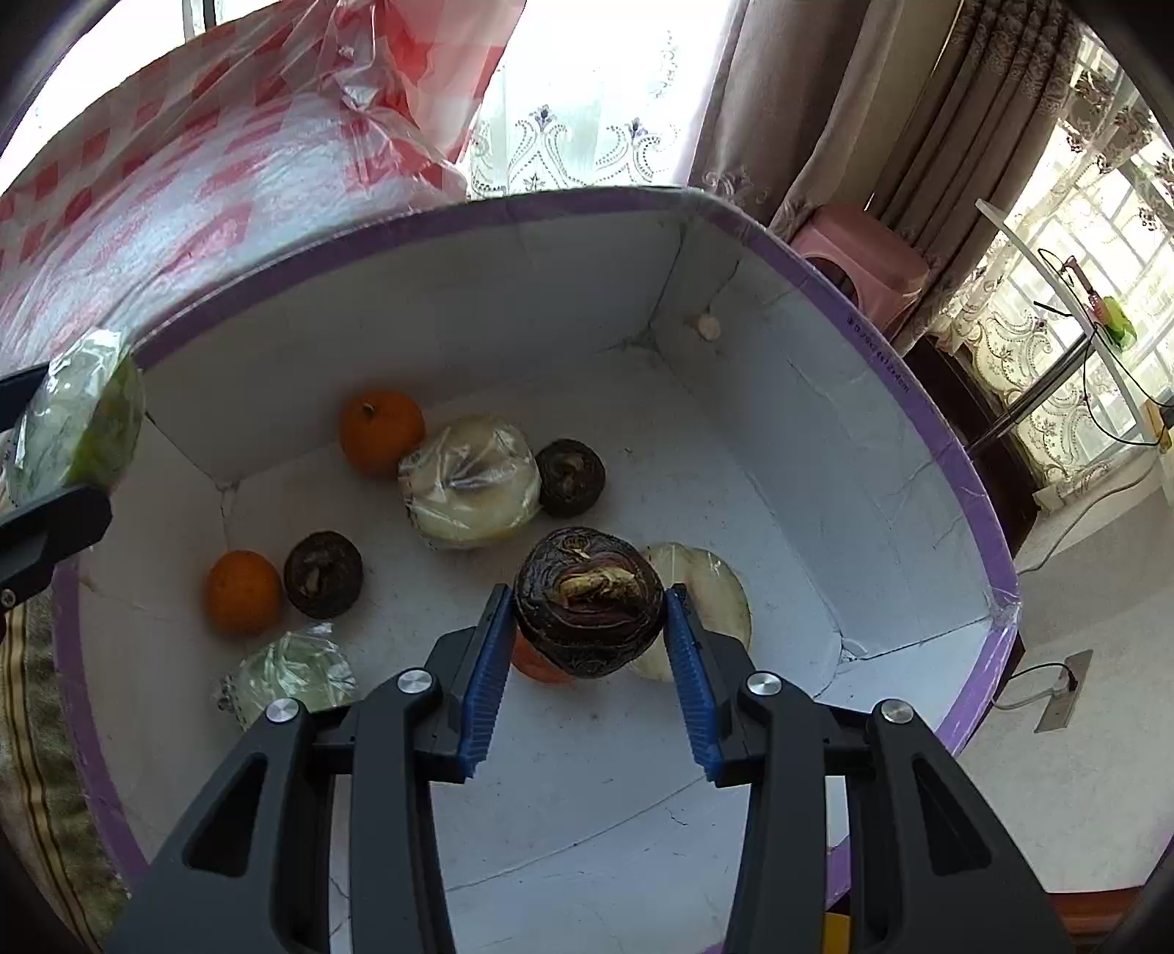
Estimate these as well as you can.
Measure the width of the dark brown round fruit at pixel (588, 601) from the image.
Answer: 0.040 metres
Q: distance between the dark brown round fruit at pixel (588, 601) and the pink stool at pixel (886, 273)?
Answer: 0.955 metres
